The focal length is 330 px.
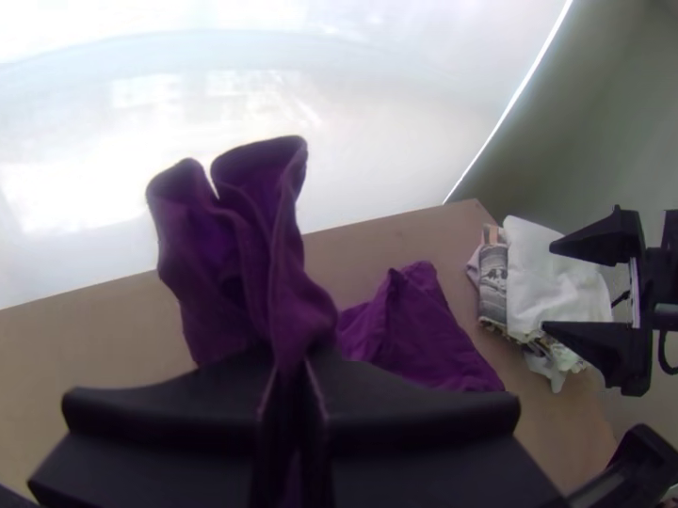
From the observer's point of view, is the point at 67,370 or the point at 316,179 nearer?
the point at 67,370

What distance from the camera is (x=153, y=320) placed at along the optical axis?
1.024 feet

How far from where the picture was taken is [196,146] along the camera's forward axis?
50.3 cm

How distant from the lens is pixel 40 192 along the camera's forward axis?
0.367m

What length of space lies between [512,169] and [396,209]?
1.396ft

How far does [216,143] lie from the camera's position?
1.715 feet

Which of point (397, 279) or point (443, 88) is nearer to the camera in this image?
point (397, 279)

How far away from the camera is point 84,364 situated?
25.0cm

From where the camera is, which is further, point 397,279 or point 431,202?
point 431,202

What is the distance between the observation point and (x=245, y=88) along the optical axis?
1.525ft

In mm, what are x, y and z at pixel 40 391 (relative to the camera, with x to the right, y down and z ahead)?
(-307, 148, 208)

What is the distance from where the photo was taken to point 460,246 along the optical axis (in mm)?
578

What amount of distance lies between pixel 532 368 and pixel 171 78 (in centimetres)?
73.4

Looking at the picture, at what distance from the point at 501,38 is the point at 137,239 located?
0.975 meters

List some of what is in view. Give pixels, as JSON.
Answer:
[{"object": "shirt", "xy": [237, 255]}]

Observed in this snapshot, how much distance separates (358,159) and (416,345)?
0.502 metres

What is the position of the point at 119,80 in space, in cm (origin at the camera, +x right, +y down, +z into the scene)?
(-29.7, -25.2, 33.1)

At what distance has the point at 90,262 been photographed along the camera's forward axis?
567 millimetres
